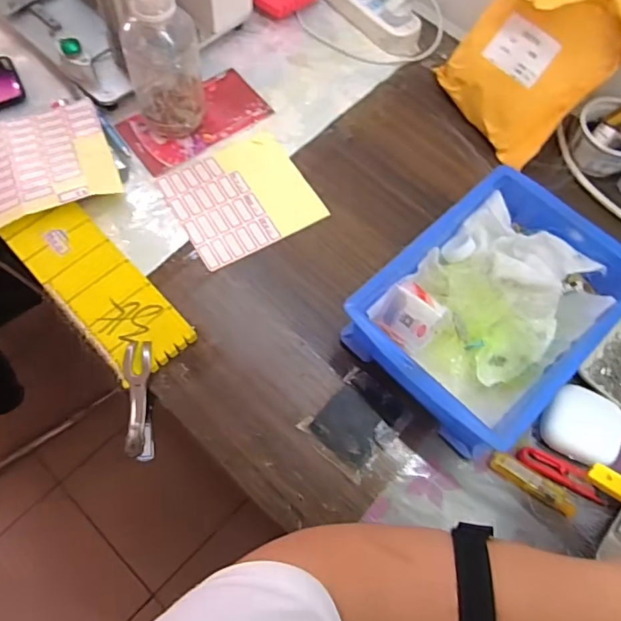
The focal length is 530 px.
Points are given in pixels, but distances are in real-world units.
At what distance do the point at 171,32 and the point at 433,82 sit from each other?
1.085 feet

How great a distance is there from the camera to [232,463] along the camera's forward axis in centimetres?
46.5

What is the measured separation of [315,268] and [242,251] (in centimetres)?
8.0

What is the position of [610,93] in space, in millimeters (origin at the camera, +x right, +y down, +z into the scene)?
(344, -248, 632)

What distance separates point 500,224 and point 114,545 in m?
0.996

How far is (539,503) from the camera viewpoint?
468 millimetres

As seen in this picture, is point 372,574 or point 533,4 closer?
point 372,574

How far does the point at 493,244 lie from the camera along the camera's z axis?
0.547 m

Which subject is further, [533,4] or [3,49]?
[3,49]

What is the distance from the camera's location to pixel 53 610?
104.2 centimetres

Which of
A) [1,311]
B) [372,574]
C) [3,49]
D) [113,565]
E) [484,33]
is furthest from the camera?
[113,565]

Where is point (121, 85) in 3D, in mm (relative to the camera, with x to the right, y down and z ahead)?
(-227, -266, 633)

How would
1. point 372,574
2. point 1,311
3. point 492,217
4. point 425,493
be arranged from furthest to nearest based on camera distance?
1. point 1,311
2. point 492,217
3. point 425,493
4. point 372,574

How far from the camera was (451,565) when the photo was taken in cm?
30.6

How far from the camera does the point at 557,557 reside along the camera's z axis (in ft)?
1.046

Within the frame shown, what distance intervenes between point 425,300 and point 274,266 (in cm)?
16.8

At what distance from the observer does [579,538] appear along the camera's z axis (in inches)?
18.11

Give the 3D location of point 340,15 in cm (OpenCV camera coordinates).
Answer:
(3.9, -40.3, 74.4)

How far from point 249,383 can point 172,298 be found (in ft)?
0.395

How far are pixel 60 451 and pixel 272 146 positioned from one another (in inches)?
32.20

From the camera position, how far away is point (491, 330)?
50.4 centimetres

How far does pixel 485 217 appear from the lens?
1.775 ft

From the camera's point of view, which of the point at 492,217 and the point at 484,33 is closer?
the point at 492,217
